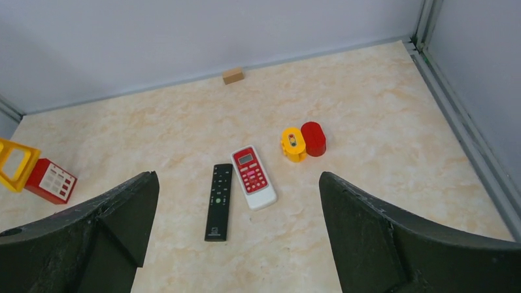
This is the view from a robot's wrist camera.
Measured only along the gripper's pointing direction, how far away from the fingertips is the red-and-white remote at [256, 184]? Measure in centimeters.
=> 19.1
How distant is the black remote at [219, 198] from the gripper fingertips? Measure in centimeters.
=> 39.2
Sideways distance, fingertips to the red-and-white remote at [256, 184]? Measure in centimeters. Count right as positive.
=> 2.8
